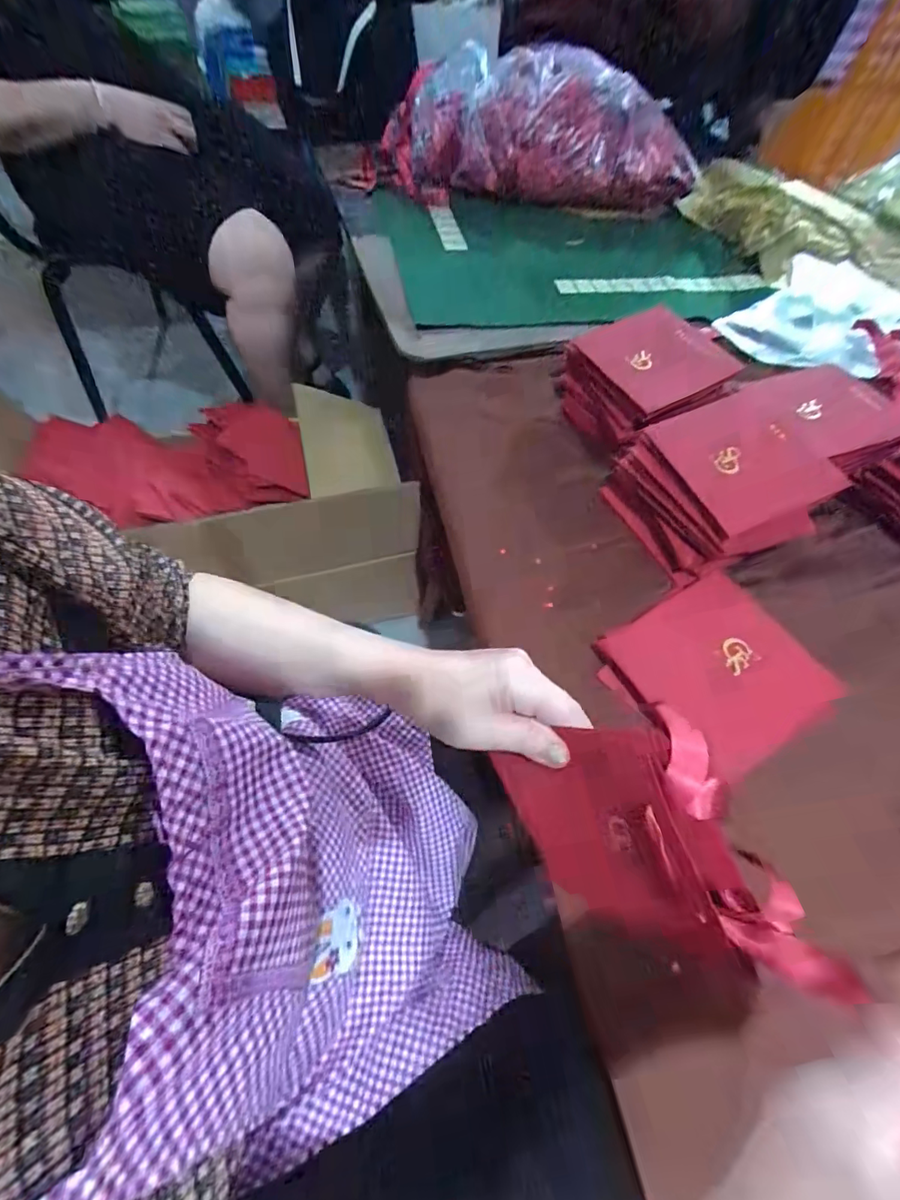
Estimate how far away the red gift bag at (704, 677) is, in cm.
40.7
